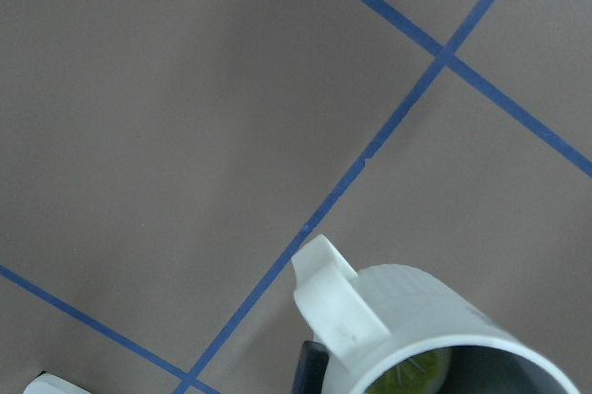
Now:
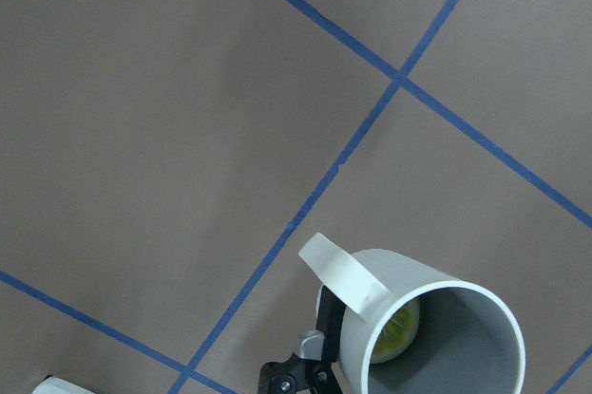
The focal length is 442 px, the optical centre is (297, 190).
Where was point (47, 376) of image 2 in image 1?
[42, 372]
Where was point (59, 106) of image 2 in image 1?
[47, 81]
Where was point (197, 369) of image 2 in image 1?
[199, 378]
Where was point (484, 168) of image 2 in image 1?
[545, 169]
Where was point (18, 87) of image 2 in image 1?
[3, 59]
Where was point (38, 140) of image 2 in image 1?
[26, 119]
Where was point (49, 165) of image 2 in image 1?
[39, 147]
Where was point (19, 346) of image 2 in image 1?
[12, 338]
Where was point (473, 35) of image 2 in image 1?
[542, 2]
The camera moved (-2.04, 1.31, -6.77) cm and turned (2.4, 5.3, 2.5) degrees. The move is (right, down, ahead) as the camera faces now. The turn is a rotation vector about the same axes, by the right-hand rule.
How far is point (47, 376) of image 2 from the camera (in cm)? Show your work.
Same point in image 1: (42, 372)
Lens distortion: small
Corrected for the turn = (42, 372) rotated by (-2.4, -5.3, -2.5) degrees = (-12, 419)
Parallax in x = -12 - 47 = -59 px
Pixels from centre = -12 - 297 = -309 px
Depth = (focal length · move right - pixels from centre · move ahead) / parallax = (442 · (-2.04) - (-309) · (-6.77)) / (-59) = (-901.68 - 2091.93) / (-59) = -2993.61 / (-59) = 50.7 cm
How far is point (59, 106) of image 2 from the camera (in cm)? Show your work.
Same point in image 1: (47, 81)
Lens distortion: small
Corrected for the turn = (47, 81) rotated by (-2.4, -5.3, -2.5) degrees = (-12, 107)
Parallax in x = -12 - 59 = -71 px
Pixels from centre = -12 - 297 = -309 px
Depth = (focal length · move right - pixels from centre · move ahead) / parallax = (442 · (-2.04) - (-309) · (-6.77)) / (-71) = (-901.68 - 2091.93) / (-71) = -2993.61 / (-71) = 42.2 cm
